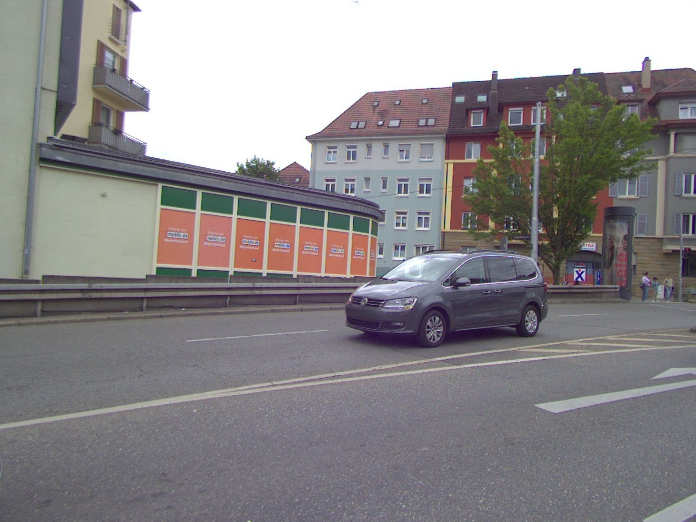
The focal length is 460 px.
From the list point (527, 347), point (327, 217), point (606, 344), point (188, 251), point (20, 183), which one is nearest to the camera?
point (527, 347)

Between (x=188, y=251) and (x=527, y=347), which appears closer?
(x=527, y=347)

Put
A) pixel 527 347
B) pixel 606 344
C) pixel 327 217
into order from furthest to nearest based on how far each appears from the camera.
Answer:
pixel 327 217, pixel 606 344, pixel 527 347

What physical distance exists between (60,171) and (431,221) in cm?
3785

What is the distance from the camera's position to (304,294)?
13472mm

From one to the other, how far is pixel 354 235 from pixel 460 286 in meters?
9.03

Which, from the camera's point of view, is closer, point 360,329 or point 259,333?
point 259,333

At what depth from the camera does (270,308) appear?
39.3 ft

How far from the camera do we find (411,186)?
151ft

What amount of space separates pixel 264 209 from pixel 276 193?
688 mm

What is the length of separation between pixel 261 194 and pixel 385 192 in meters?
33.2

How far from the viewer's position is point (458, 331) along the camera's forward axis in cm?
857

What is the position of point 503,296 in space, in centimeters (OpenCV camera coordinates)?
(306, 68, 921)

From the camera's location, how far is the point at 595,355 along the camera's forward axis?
24.4ft

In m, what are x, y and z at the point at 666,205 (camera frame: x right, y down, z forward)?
(26.81, -4.50, 40.05)

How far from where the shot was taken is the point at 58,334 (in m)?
7.35

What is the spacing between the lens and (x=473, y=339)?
847 cm

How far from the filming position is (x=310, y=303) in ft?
42.5

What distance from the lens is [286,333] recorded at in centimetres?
818

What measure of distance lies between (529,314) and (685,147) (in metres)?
40.6

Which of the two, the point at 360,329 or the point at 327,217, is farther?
the point at 327,217

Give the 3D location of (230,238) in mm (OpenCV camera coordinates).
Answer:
(-3621, -653, 13908)

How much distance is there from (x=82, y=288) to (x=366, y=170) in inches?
1561
